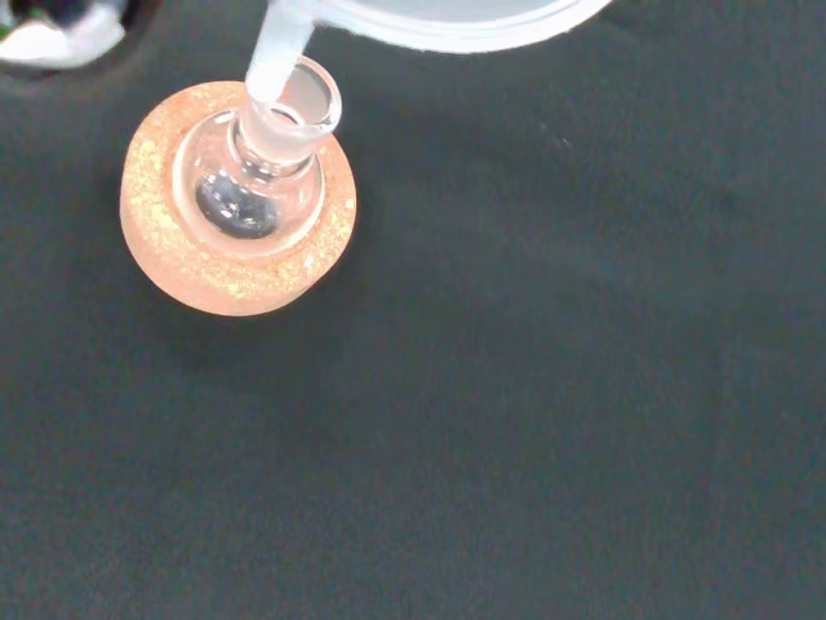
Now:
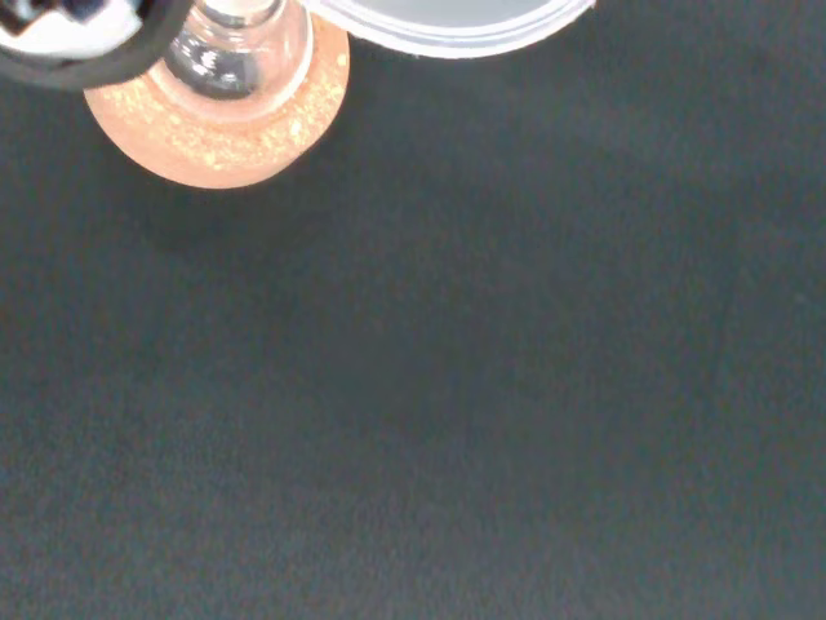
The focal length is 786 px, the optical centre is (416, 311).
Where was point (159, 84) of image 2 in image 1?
[191, 226]
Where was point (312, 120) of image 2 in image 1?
[323, 255]
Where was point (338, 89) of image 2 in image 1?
[346, 228]
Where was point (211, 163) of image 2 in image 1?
[234, 292]
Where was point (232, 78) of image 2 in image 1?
[254, 221]
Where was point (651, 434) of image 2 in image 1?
[648, 548]
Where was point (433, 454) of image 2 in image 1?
[435, 565]
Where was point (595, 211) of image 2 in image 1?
[582, 333]
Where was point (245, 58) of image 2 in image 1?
[267, 203]
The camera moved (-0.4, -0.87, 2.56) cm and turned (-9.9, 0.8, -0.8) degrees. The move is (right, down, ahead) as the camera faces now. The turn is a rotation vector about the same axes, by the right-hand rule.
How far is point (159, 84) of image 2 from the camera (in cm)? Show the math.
In image 1: (191, 226)
Lens distortion: small
Without the rotation = (191, 226) rotated by (9.9, -0.8, 0.8) degrees = (173, 80)
Shift in x = 173 - 159 = 14 px
Pixels from centre = 173 - 416 = -243 px
Depth = (focal length · move right - pixels from centre · move ahead) / shift = (786 · (-0.4) - (-243) · 2.56) / 14 = (-314.4 - (-622.08)) / 14 = 307.68 / 14 = 22.0 cm
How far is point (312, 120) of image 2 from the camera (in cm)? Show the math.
In image 1: (323, 255)
Lens distortion: small
Without the rotation = (323, 255) rotated by (9.9, -0.8, 0.8) degrees = (311, 114)
Shift in y = 114 - 120 = -6 px, too small to triangulate
Estimated depth ≈ 24.4 cm
